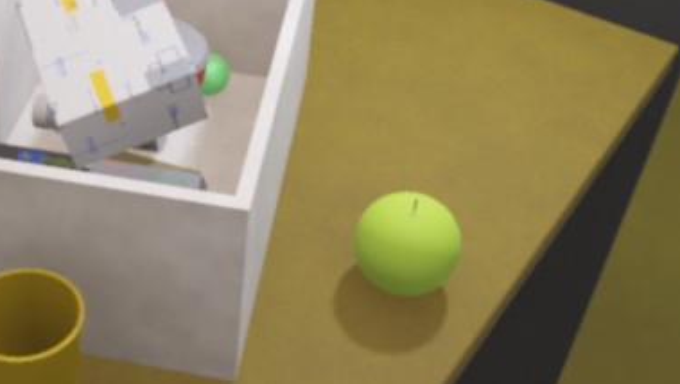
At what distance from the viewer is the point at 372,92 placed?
3.473 feet

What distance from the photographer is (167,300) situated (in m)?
0.73

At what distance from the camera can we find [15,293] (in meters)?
0.69

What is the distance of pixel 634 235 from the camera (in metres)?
2.15

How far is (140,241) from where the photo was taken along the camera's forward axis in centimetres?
69.5

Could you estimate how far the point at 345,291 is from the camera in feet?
2.81

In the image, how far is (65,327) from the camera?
70.0 cm

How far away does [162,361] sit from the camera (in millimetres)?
773
